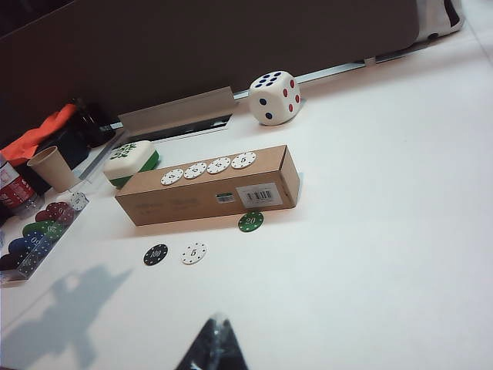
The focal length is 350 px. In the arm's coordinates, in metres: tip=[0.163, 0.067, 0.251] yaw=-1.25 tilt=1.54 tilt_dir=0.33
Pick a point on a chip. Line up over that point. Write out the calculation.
Chip: at (250, 222)
Spot straight below the gripper: below the picture
Gap right in the picture: about -0.085 m
Gap up in the picture: about 0.332 m
Picture right, in the arm's axes = (cos(yaw), sin(yaw)) = (cos(-1.25), sin(-1.25)) = (0.315, -0.949)
Picture up, in the arm's axes = (-sin(yaw), cos(yaw)) = (0.949, 0.315)
Move = gap right * picture right + gap up * picture up = -0.085 * (0.315, -0.949) + 0.332 * (0.949, 0.315) = (0.288, 0.185) m
New position = tip + move = (0.163, 0.067) + (0.288, 0.185) = (0.451, 0.252) m
Distance to move = sqrt(0.288^2 + 0.185^2) = 0.342 m
Lined up already (within 0.02 m)? 0.342 >= 0.02, so no
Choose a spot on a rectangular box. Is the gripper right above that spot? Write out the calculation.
Rectangular box: at (208, 193)
Spot straight below the gripper: below the picture
Gap right in the picture: about -0.135 m
Gap up in the picture: about 0.367 m
Picture right, in the arm's axes = (cos(yaw), sin(yaw)) = (cos(-1.25), sin(-1.25)) = (0.315, -0.949)
Picture up, in the arm's axes = (-sin(yaw), cos(yaw)) = (0.949, 0.315)
Move = gap right * picture right + gap up * picture up = -0.135 * (0.315, -0.949) + 0.367 * (0.949, 0.315) = (0.306, 0.244) m
New position = tip + move = (0.163, 0.067) + (0.306, 0.244) = (0.469, 0.311) m
Distance to move = sqrt(0.306^2 + 0.244^2) = 0.391 m
Lined up (within 0.02 m)? 0.391 >= 0.02, so no
